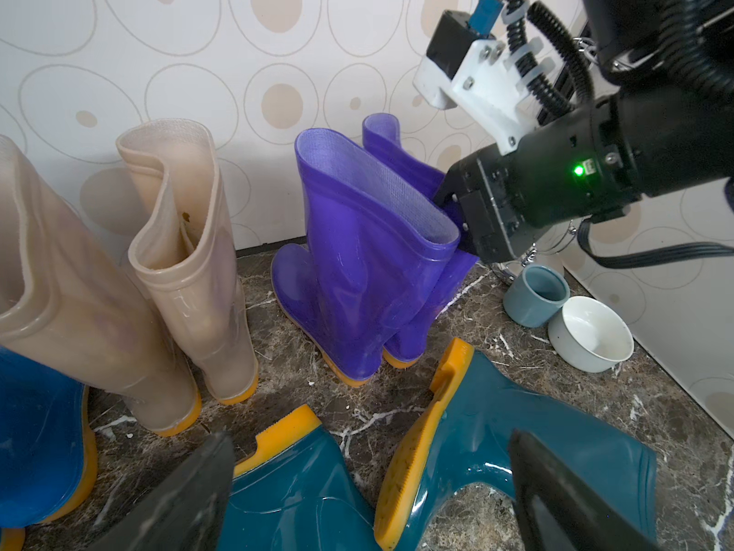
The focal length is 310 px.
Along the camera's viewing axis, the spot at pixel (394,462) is 335 millimeters out.
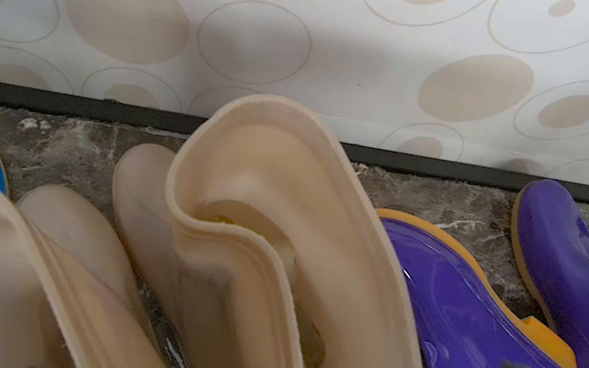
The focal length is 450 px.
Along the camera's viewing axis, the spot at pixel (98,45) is 397 millimeters out.
